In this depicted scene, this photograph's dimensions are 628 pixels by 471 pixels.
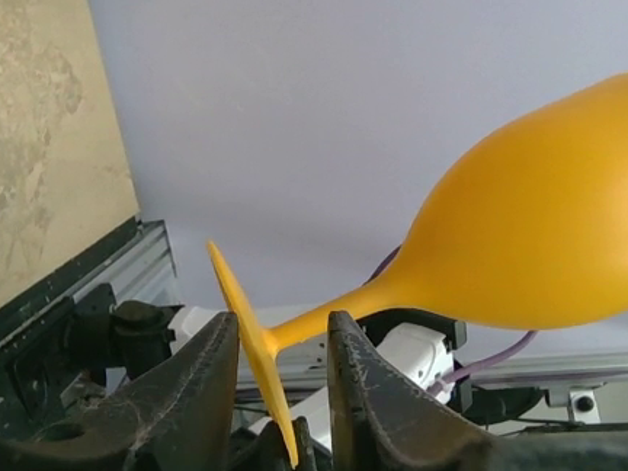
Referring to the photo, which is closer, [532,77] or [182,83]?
[532,77]

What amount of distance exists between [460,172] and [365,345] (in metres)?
0.099

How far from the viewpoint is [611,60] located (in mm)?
699

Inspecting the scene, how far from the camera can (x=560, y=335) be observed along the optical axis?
848 mm

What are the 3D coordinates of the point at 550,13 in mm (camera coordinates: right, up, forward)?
(296, 277, 697)

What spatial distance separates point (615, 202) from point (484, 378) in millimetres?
703

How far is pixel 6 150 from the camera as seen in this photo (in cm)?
58.8

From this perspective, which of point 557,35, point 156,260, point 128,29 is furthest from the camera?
point 156,260

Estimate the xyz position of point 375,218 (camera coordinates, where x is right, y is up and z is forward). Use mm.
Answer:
(92, 25, 848)

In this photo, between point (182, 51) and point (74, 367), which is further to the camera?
point (182, 51)

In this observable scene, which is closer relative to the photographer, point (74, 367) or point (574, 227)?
point (574, 227)

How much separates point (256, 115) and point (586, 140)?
687 millimetres

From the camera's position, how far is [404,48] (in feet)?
2.470

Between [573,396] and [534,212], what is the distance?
2.389ft

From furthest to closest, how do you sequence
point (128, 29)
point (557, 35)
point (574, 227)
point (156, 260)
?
point (156, 260), point (128, 29), point (557, 35), point (574, 227)

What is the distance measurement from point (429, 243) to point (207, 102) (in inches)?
27.59

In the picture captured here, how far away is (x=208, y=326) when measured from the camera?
0.421 feet

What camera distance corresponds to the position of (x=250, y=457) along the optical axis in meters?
0.210

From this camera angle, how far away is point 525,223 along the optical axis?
17.7 centimetres

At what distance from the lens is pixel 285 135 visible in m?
0.830

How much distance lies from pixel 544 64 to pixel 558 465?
0.779 meters

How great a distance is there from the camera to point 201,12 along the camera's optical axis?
2.584 feet

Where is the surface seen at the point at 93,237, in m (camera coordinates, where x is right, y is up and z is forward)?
(-0.287, -0.003, 0.736)
